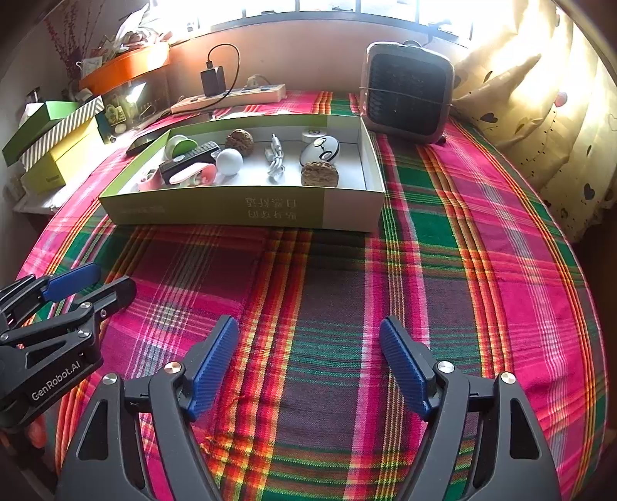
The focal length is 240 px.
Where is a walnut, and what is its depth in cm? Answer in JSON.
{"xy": [318, 173], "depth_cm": 17.4}
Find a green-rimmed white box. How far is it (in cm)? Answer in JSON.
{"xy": [249, 199], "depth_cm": 14.7}
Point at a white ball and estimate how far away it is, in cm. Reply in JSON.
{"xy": [230, 159], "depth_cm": 19.8}
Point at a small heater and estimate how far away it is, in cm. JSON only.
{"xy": [405, 87], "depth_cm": 21.1}
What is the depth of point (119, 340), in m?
0.113
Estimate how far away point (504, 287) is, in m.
0.132
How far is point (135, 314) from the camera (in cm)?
12.5
